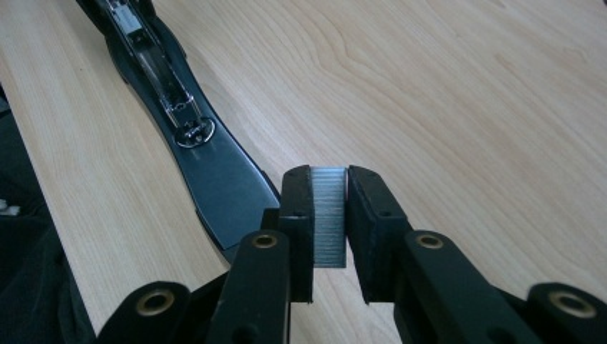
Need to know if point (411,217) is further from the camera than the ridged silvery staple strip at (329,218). Yep
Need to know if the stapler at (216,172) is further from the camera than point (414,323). Yep
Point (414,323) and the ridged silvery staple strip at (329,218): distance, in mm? 46 millimeters
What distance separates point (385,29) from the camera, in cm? 27.9 centimeters
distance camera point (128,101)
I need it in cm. 24.6 centimeters
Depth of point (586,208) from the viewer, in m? 0.211 meters
